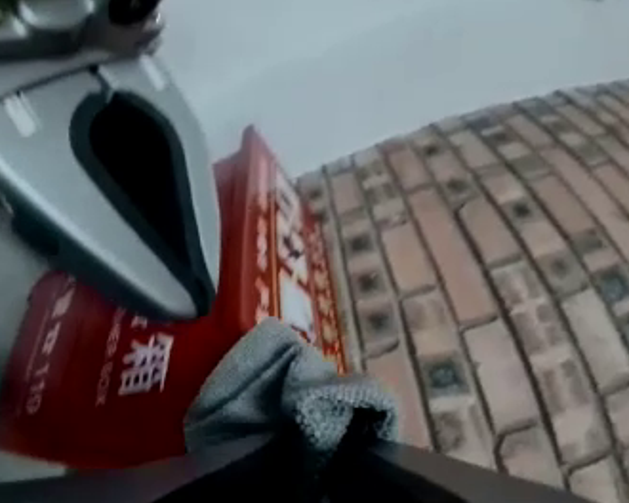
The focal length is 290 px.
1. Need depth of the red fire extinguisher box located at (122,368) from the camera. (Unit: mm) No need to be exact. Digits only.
207
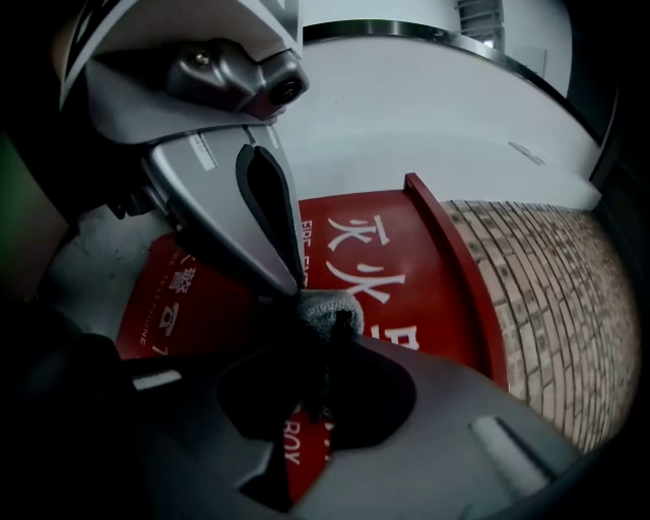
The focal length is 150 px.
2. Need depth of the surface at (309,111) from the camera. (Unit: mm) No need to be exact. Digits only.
376
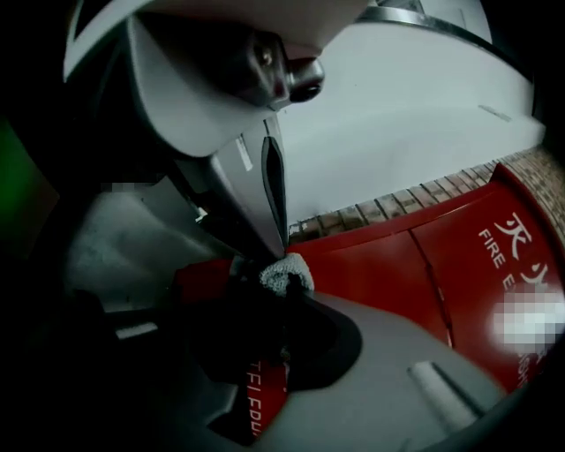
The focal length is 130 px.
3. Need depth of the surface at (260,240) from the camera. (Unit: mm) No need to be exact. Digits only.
84
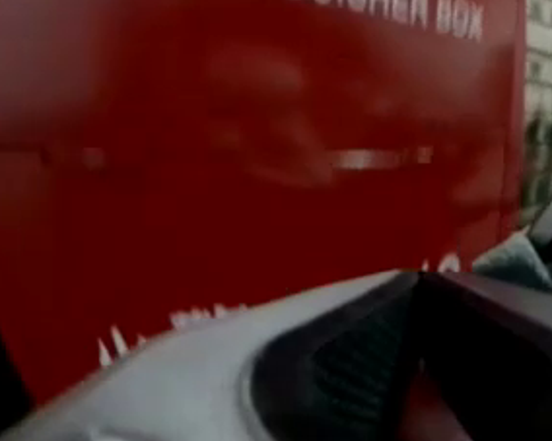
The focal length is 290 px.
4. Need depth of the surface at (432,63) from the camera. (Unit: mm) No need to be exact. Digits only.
129
